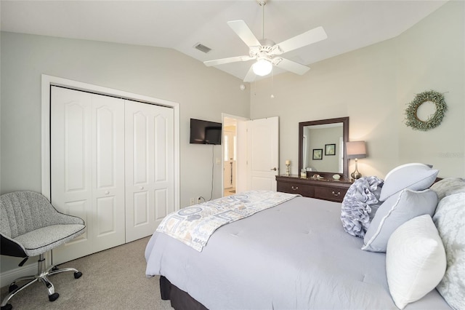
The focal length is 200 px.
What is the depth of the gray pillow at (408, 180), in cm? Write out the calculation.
Edge pixels: (381, 187), (438, 170)
True size ≈ 35.8 cm
Size in pixels = √((438 - 381)² + (187 - 170)²) = 59 px
Depth = focal length × true size / size in pixels = 200 × 35.8 / 59 = 121.4 cm
